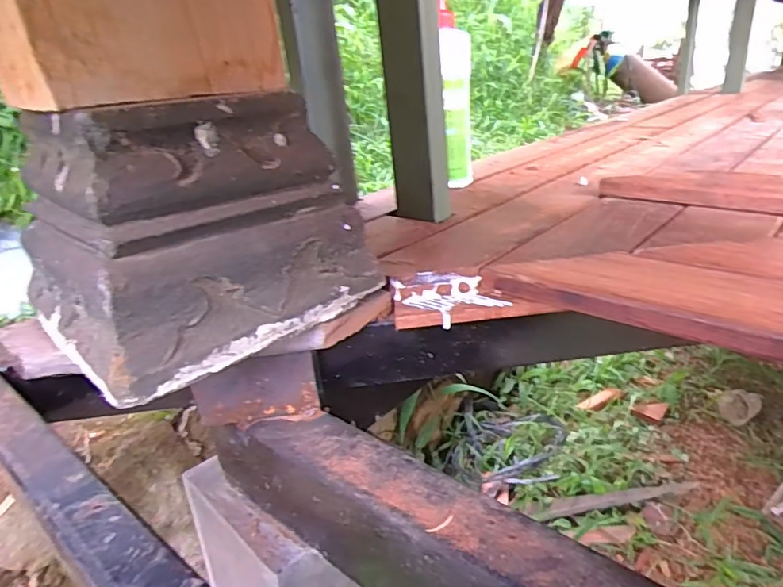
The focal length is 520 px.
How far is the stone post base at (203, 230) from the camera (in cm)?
37.1
